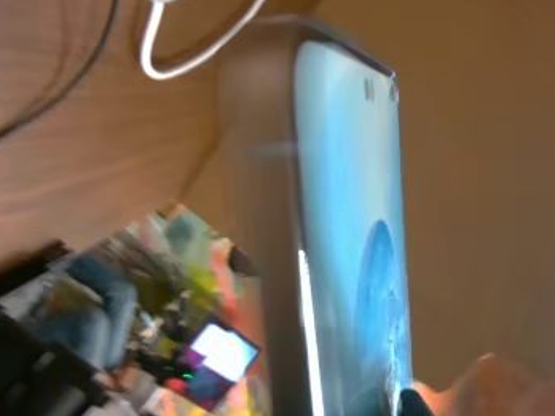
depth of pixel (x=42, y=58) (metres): 0.371
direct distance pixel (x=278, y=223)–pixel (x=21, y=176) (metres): 0.451
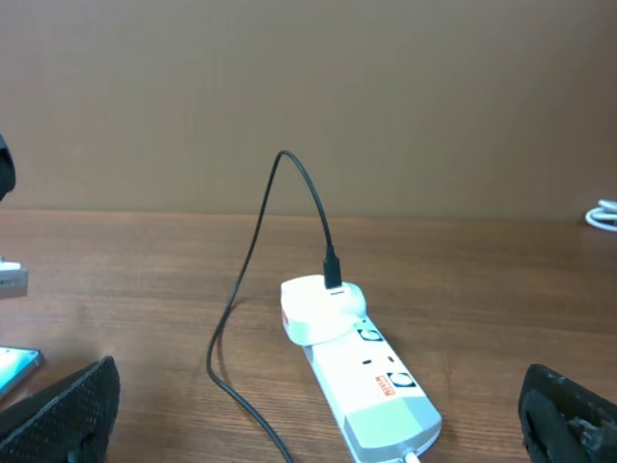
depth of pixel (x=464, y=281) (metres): 0.472
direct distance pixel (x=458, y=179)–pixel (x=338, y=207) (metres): 0.181
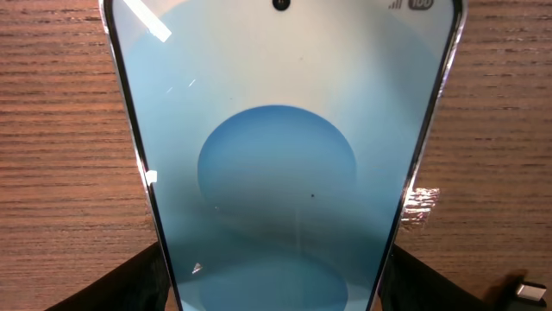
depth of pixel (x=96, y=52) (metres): 0.066
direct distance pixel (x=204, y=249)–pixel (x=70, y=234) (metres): 0.049
